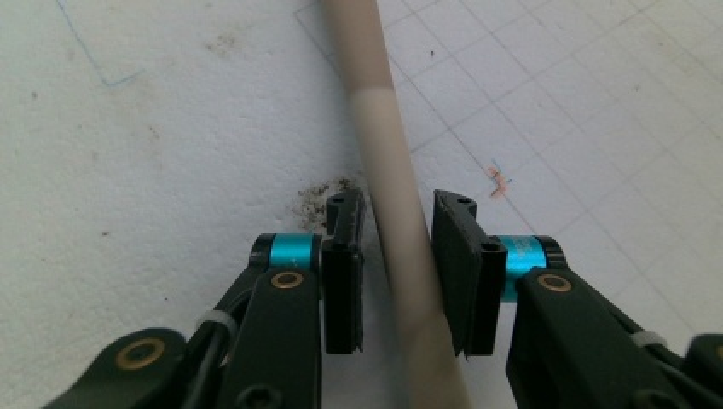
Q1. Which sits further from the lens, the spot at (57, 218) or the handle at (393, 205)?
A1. The spot at (57, 218).

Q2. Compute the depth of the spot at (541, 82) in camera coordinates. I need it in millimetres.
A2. Approx. 134 millimetres.

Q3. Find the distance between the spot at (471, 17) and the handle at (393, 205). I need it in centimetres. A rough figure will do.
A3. Approx. 10 centimetres.

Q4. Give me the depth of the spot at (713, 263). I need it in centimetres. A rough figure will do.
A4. Approx. 12 centimetres.

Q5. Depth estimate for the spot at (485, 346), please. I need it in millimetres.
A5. Approx. 75 millimetres.

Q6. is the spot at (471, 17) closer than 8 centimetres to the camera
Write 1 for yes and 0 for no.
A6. 0

